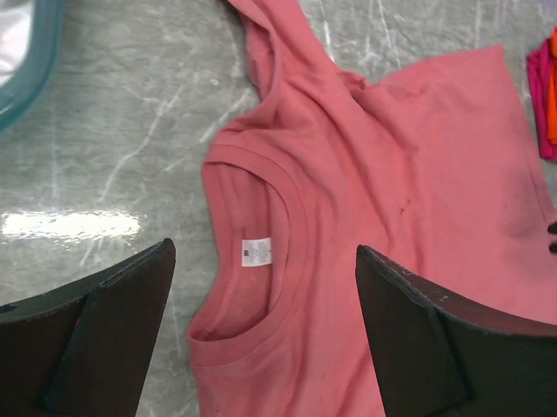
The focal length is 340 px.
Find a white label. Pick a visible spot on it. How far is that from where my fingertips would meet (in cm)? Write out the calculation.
Where the fingertips would meet: pixel (263, 251), depth ≈ 14.9 cm
White label: pixel (256, 251), depth ≈ 32.8 cm
Forward = object depth - fingertip depth = 32.8 - 14.9 = 17.9 cm
Right of the fingertips ≈ -1.4 cm
Down from the fingertips ≈ 2.2 cm
Straight-line distance = √(forward² + right² + down²) = √(17.9² + (-1.4)² + 2.2²) = 18.1 cm
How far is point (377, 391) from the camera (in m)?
0.364
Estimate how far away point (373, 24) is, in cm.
44.6
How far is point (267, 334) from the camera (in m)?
0.314
